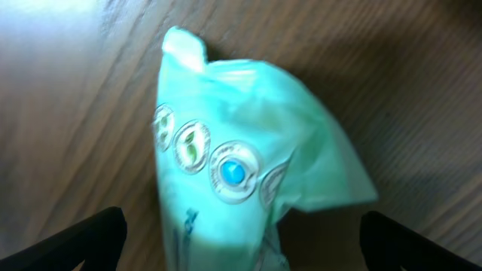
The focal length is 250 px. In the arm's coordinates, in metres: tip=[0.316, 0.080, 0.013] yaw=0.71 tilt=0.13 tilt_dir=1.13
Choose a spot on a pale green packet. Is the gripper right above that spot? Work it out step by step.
Pale green packet: pixel (257, 158)
Going straight down, the gripper lands at: (234, 184)
Error right in the picture ≈ 0.002 m
Error up in the picture ≈ 0.041 m
Picture right, in the arm's axes = (cos(yaw), sin(yaw)) = (cos(0.71), sin(0.71)) = (0.758, 0.652)
Picture up, in the arm's axes = (-sin(yaw), cos(yaw)) = (-0.652, 0.758)
Move = error right × picture right + error up × picture up = 0.002 × (0.758, 0.652) + 0.041 × (-0.652, 0.758) = (-0.025, 0.032) m
New position = tip + move = (0.316, 0.080) + (-0.025, 0.032) = (0.291, 0.112) m
Length of the move = √((-0.025)² + 0.032²) = 0.041 m
Lined up (within 0.02 m)? 0.041 ≥ 0.02, so no
